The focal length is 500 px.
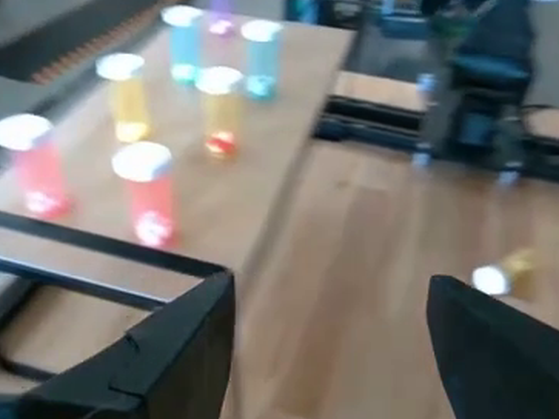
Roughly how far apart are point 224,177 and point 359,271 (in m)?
0.193

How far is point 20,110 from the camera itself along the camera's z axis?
222.0 centimetres

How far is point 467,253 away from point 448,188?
0.105 metres

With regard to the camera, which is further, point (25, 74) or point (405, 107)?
point (25, 74)

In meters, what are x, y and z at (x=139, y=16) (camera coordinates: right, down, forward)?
(-0.840, -1.163, 3.023)

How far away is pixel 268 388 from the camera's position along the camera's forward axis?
39.4 cm

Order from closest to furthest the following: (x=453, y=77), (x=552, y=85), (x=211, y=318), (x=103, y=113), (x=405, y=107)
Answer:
(x=211, y=318)
(x=103, y=113)
(x=453, y=77)
(x=405, y=107)
(x=552, y=85)

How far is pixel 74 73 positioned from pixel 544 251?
2.454 m

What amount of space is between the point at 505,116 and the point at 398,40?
2159 millimetres

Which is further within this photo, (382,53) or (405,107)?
(382,53)

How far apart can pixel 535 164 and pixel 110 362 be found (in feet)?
2.045

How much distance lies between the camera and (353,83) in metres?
0.759

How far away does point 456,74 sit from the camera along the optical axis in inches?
22.12

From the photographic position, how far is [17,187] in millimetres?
344

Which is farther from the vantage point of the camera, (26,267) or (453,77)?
(453,77)

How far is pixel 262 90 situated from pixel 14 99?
2.233m

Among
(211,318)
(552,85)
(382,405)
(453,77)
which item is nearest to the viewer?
(211,318)

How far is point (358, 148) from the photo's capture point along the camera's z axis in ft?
2.096

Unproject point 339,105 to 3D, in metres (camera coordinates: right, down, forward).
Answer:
(0.083, -0.142, 0.680)

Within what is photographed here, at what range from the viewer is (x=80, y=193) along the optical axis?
34.1 centimetres

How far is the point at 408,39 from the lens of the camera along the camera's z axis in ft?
8.358

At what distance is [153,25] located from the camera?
2931 mm

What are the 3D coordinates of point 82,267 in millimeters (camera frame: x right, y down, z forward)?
(-114, 33, 292)
